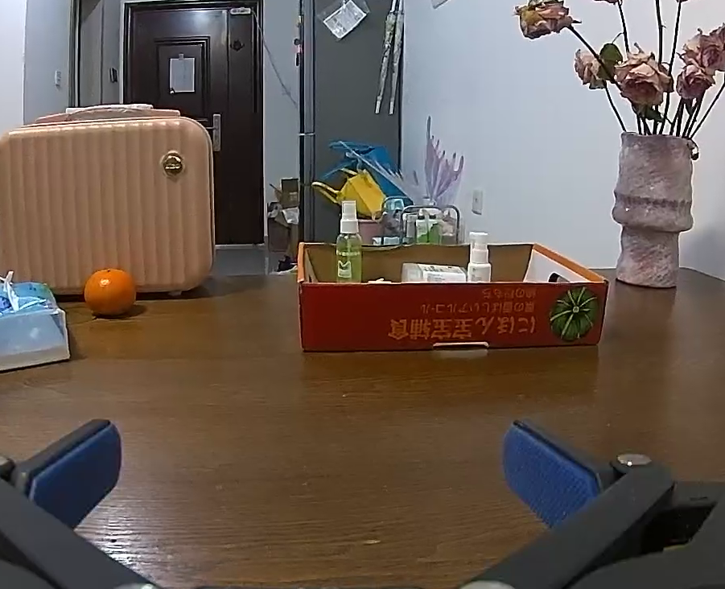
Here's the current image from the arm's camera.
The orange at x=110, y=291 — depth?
0.671m
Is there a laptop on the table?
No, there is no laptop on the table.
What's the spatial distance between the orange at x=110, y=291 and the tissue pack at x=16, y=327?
0.174m
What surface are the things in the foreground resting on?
A brown wooden table
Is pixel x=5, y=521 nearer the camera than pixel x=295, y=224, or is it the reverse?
pixel x=5, y=521
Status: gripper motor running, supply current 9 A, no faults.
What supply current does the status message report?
The reported supply current is 9 A.
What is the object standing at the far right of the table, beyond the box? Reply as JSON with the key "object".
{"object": "vase of flowers"}
